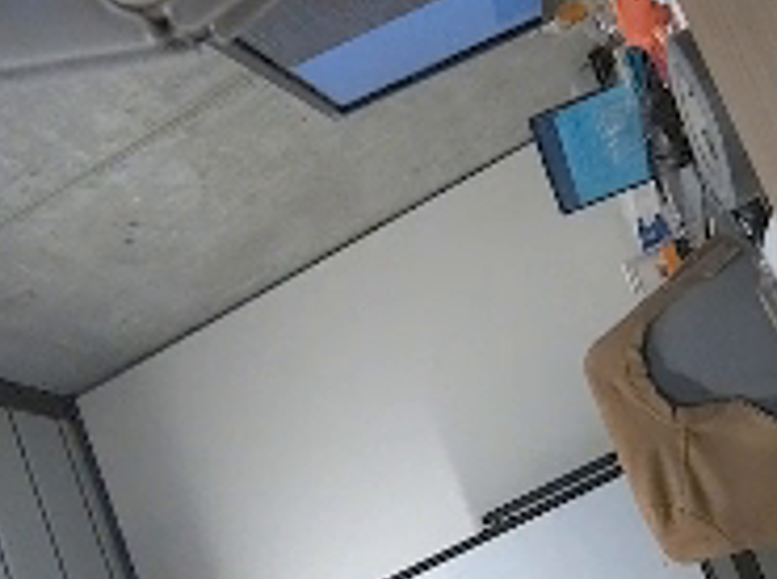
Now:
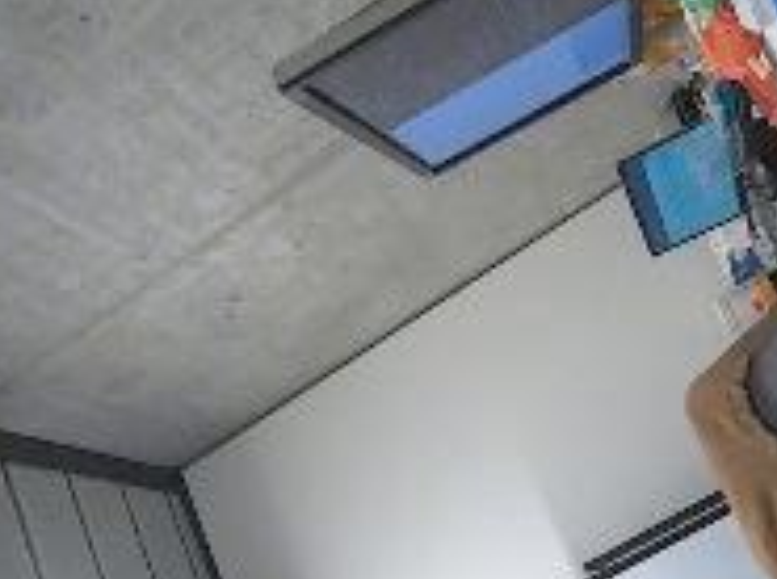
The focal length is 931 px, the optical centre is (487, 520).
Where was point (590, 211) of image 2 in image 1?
[502, 164]
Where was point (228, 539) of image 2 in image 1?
[123, 473]
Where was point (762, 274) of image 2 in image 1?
[668, 241]
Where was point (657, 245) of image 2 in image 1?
[568, 203]
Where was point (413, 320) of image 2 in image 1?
[323, 260]
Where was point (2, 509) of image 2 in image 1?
out of view
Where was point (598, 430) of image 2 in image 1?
[503, 383]
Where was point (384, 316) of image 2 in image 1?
[292, 254]
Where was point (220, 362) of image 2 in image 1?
[118, 289]
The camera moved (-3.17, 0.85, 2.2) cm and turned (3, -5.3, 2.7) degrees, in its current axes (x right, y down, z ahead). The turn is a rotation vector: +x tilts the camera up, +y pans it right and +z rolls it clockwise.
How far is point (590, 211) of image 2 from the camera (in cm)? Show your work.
Same point in image 1: (502, 164)
Lens distortion: small, but non-square pixels can throw off triangulation
Depth by eye ~ 252.9 cm
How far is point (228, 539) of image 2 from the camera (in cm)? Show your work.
Same point in image 1: (123, 473)
Lens distortion: small
Without the rotation = (123, 473) rotated by (-3, 5.3, -2.7) degrees = (219, 537)
Parallax in x = 219 - 228 = -9 px, too small to triangulate
Depth by eye ~ 268.7 cm
